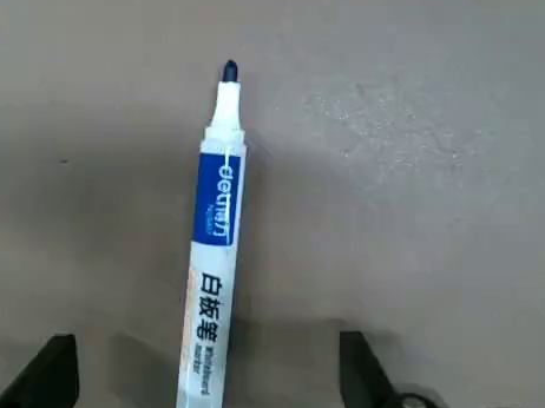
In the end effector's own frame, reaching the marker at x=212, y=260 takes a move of 1 mm to the right, 30 mm up and 9 mm back.
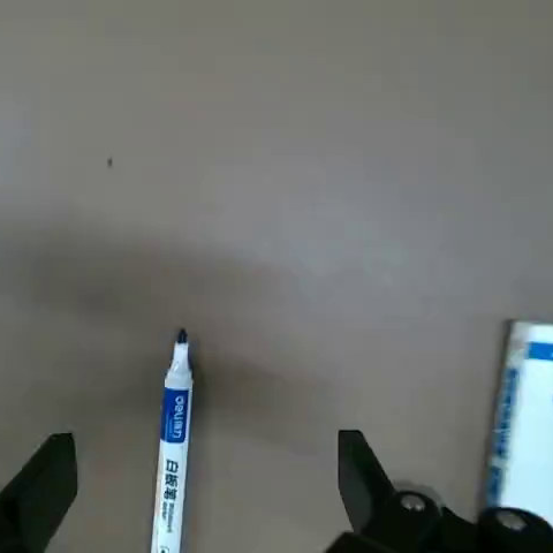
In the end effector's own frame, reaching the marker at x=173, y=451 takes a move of 24 mm to the left, 43 mm down and 69 mm forward.
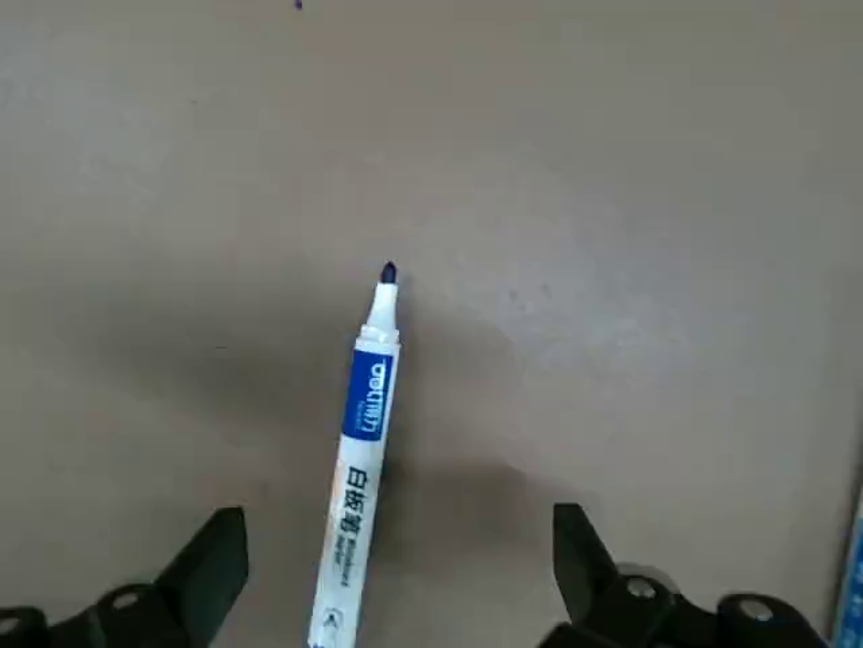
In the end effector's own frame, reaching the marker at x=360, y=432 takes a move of 15 mm to the left, 19 mm up and 14 mm forward.
